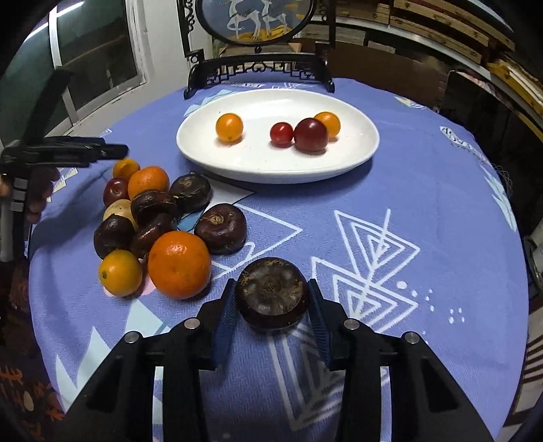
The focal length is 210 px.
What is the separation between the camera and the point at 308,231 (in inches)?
6.58

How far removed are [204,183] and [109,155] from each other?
0.12 meters

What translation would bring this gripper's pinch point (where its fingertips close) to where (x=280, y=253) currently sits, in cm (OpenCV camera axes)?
(0.4, -2.0, 2.7)

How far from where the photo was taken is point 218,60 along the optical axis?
1.334 feet

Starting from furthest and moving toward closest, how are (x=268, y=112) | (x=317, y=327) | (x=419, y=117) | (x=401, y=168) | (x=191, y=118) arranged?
(x=419, y=117) > (x=268, y=112) > (x=191, y=118) > (x=401, y=168) > (x=317, y=327)

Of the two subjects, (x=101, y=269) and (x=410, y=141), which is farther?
(x=410, y=141)

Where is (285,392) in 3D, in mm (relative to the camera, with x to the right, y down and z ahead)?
(7, 94, 96)

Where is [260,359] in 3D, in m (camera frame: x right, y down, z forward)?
(-0.007, 0.077, 0.110)

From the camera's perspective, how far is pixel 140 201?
14.5cm

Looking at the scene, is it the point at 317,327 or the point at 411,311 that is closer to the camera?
the point at 317,327

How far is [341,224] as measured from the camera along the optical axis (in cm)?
17.0

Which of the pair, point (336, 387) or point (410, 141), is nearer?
point (336, 387)

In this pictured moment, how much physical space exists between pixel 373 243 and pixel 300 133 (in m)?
0.14

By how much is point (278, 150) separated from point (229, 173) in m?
0.09

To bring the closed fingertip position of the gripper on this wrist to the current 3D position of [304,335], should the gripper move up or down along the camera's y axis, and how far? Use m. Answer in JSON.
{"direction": "down", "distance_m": 0.028}

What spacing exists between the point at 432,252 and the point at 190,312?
20.5cm

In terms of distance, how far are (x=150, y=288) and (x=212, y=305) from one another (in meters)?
0.08

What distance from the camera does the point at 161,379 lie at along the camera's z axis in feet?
0.30

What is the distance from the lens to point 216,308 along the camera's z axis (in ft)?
0.29

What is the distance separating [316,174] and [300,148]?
0.08m

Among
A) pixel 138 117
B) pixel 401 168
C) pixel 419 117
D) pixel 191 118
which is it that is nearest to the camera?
pixel 401 168

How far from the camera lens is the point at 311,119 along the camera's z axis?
0.20 meters

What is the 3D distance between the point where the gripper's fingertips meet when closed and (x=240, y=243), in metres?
0.04

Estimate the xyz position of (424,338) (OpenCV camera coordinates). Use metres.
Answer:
(0.109, 0.077, 0.105)

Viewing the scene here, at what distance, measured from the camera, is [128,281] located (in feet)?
0.39

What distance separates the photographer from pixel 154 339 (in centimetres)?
6.8

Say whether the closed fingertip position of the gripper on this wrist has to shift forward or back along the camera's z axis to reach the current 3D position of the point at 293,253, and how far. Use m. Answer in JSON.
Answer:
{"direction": "forward", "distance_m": 0.027}
